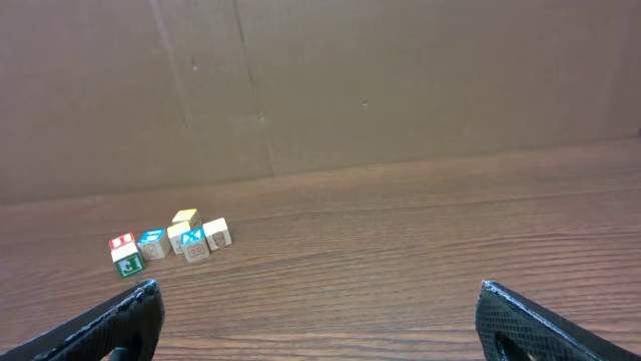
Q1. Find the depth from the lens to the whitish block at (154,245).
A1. Roughly 44.1 centimeters from the viewpoint.

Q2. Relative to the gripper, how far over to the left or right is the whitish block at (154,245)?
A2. That's 22.4 centimeters left.

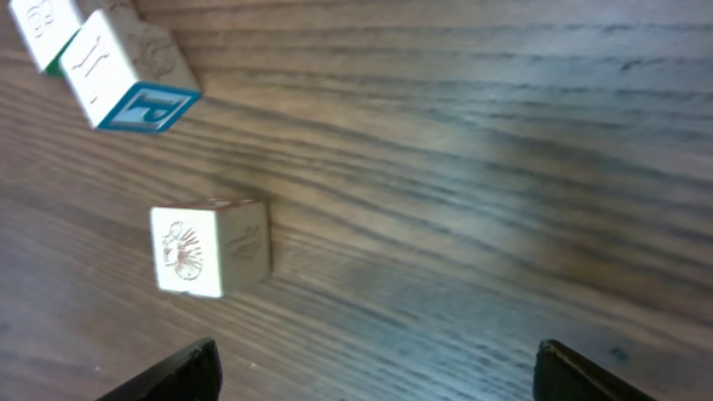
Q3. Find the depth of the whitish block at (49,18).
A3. Roughly 14.5 centimeters from the viewpoint.

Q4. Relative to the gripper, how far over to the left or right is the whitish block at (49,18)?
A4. That's 12.2 centimeters left.

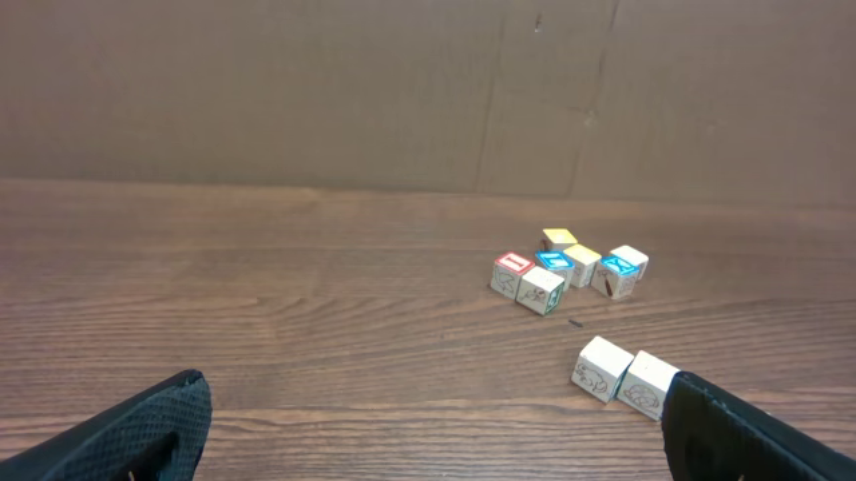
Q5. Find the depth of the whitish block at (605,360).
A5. Roughly 31.4 centimeters from the viewpoint.

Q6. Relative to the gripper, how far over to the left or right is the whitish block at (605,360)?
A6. That's 12.8 centimeters right.

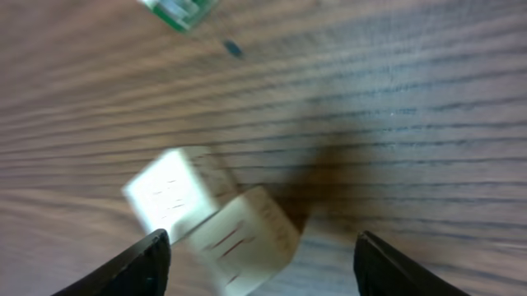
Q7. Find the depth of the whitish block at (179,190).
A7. Roughly 10.8 centimeters from the viewpoint.

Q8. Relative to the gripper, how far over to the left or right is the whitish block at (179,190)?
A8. That's 3.3 centimeters left.

